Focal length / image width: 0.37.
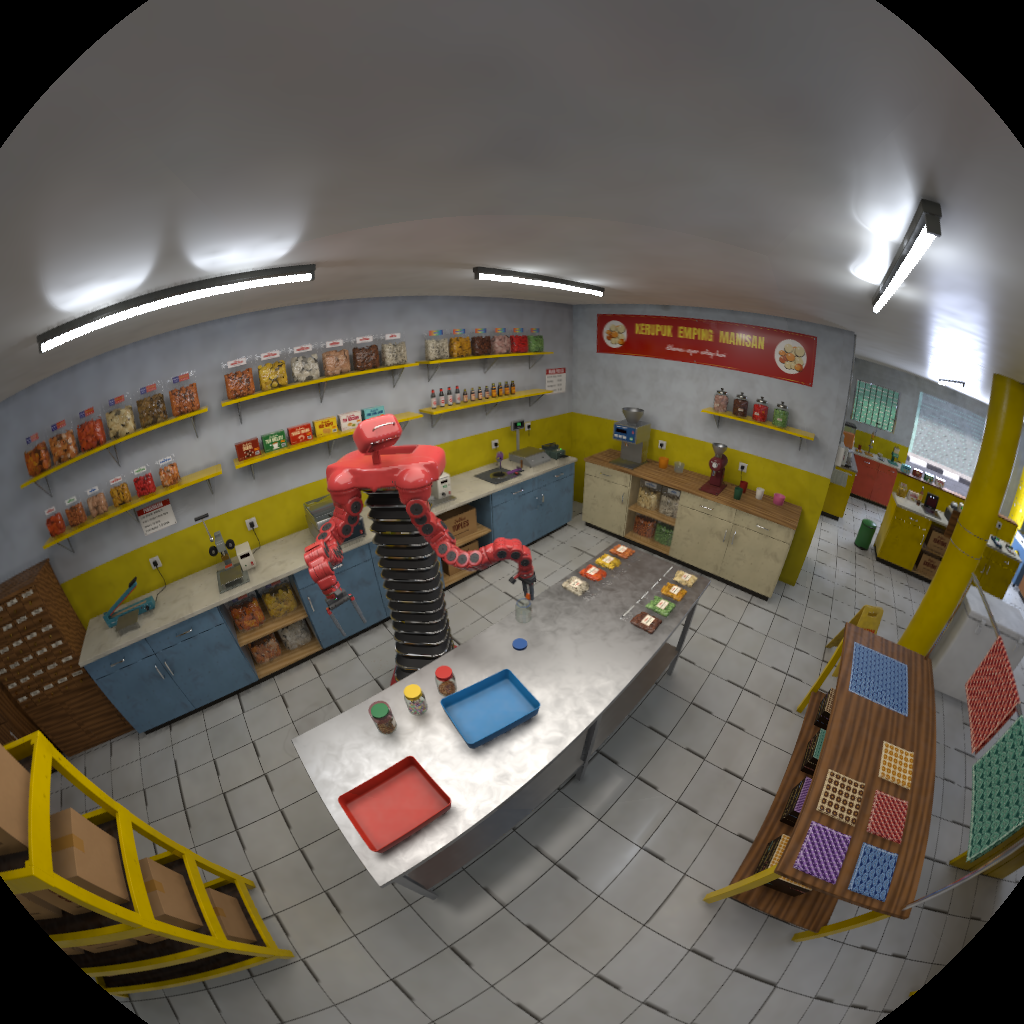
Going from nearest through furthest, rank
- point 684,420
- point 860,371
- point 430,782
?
point 430,782 → point 684,420 → point 860,371

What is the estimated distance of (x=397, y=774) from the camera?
3.486ft

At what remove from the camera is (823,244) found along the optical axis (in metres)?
0.649

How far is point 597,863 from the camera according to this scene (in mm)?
1273

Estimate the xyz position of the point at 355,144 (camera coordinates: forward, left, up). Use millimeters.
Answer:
(399, 276, 647)

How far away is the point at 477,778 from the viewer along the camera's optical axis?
3.518ft

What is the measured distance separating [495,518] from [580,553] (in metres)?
1.042

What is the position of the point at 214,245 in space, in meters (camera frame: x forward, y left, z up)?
(0.642, 0.843, 0.755)

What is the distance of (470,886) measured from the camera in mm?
1182

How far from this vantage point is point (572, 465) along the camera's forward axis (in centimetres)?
405.1

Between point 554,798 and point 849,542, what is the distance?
502.4 centimetres

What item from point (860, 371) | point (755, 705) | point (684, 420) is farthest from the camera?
point (860, 371)

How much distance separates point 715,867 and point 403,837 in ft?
5.320

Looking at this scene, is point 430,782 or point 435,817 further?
point 430,782

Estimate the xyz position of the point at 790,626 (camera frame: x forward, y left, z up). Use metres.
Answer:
(2.637, -2.487, -1.023)

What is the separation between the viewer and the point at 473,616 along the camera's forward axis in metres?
3.069

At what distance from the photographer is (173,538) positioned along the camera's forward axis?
75.93 inches

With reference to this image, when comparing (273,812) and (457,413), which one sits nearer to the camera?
(273,812)

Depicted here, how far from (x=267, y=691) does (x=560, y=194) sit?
128.42 inches

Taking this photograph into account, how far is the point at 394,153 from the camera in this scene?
18.26 inches

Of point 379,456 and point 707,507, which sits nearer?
point 379,456

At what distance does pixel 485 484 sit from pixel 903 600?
16.234 feet

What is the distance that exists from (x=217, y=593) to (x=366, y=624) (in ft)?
3.980
